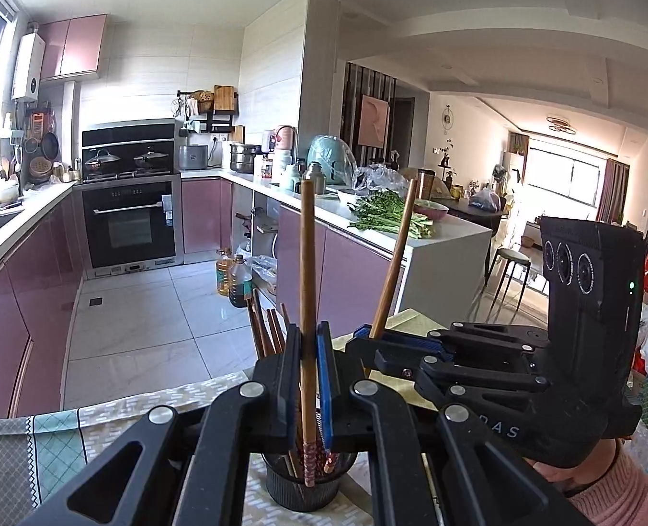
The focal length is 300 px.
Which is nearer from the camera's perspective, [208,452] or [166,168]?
[208,452]

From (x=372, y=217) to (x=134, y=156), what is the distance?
2.08m

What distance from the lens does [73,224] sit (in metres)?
1.57

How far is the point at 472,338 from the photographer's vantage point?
164mm

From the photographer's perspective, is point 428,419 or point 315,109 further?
point 315,109

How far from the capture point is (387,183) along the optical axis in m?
1.23

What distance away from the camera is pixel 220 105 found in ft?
7.78

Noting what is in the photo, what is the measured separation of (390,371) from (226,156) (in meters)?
2.39

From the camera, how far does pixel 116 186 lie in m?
1.74

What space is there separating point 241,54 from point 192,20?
0.64 m

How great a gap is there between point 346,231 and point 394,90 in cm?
366.4

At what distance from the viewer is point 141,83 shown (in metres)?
1.88

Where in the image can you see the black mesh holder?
(301, 490)

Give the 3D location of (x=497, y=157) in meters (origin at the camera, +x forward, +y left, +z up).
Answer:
(5.706, -4.087, 2.422)

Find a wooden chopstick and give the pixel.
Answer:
(307,282)

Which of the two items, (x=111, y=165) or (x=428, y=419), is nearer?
(x=428, y=419)

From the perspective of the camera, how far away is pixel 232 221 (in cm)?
217.3

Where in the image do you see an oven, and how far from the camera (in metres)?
(131, 229), 1.925 metres

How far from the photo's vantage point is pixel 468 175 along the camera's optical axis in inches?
200.82

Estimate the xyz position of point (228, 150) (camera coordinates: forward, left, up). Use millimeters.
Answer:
(2101, 737, 884)
